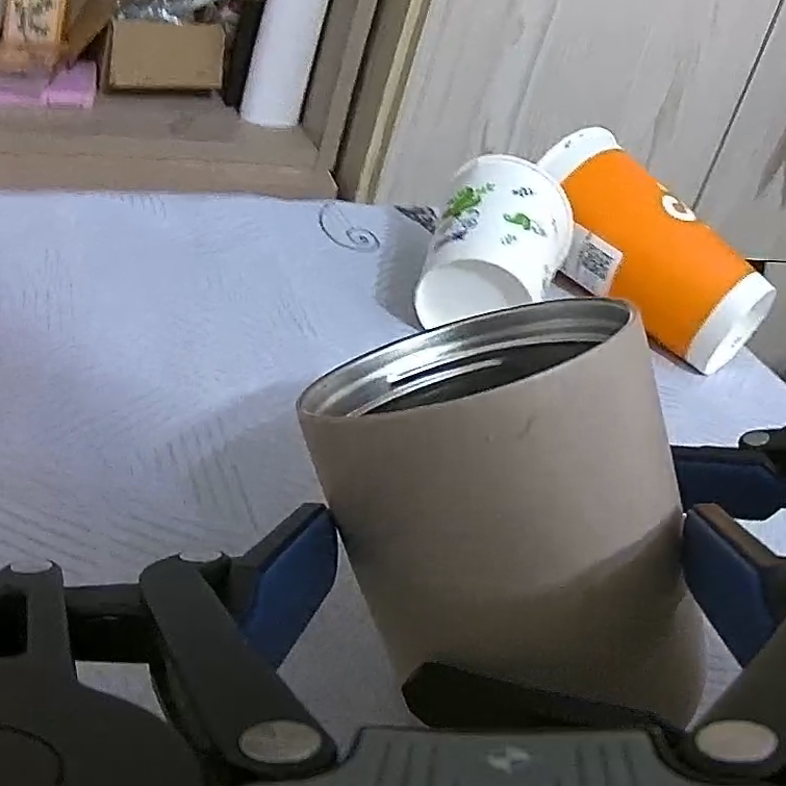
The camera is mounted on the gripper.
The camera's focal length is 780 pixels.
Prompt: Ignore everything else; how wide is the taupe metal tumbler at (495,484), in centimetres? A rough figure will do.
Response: Approximately 6 centimetres.

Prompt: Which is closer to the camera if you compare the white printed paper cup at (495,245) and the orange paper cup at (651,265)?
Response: Looks like the white printed paper cup.

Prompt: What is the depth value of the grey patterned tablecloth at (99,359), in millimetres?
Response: Approximately 263 millimetres.

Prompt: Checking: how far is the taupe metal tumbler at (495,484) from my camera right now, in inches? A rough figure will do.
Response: 5 inches, roughly.

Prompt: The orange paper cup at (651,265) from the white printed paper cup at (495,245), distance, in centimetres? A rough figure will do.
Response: Approximately 11 centimetres.

